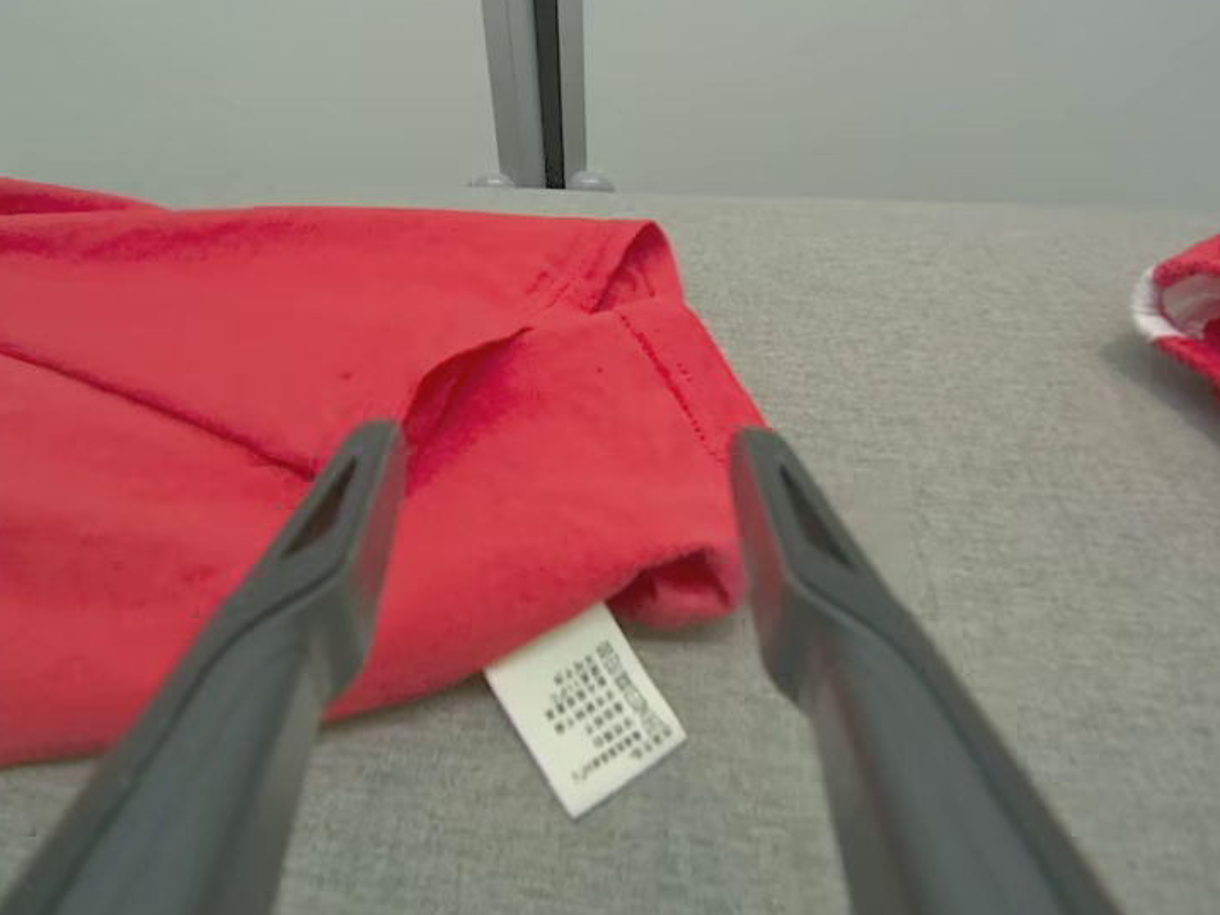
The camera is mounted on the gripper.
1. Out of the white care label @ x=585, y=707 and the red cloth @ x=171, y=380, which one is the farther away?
red cloth
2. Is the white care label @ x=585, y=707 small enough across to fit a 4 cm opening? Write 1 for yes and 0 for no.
1
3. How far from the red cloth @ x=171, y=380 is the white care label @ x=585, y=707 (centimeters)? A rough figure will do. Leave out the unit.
13
